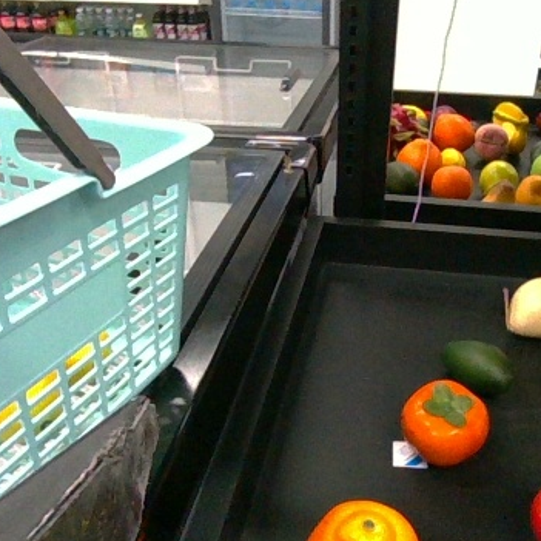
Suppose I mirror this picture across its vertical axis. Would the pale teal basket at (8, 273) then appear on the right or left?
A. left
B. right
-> B. right
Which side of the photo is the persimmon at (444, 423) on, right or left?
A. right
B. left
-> A. right
